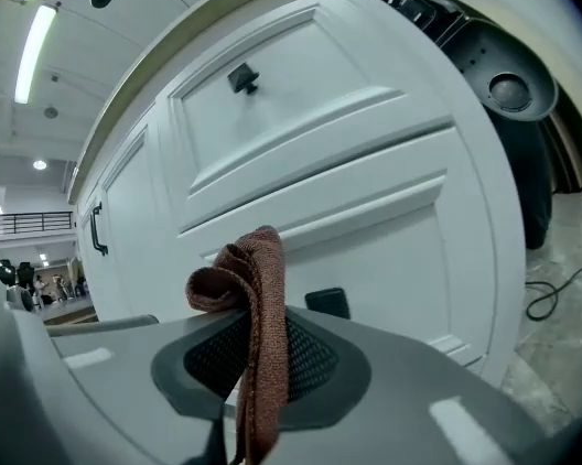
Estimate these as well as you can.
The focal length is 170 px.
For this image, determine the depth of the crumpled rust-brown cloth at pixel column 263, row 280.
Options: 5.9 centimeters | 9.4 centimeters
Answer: 9.4 centimeters
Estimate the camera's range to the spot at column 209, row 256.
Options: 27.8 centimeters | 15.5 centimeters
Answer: 15.5 centimeters
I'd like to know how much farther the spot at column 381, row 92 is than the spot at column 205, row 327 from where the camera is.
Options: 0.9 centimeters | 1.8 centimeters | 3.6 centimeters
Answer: 3.6 centimeters
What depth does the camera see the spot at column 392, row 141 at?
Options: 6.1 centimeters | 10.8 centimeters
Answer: 10.8 centimeters
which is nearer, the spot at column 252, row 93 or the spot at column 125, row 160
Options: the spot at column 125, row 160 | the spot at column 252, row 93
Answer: the spot at column 252, row 93
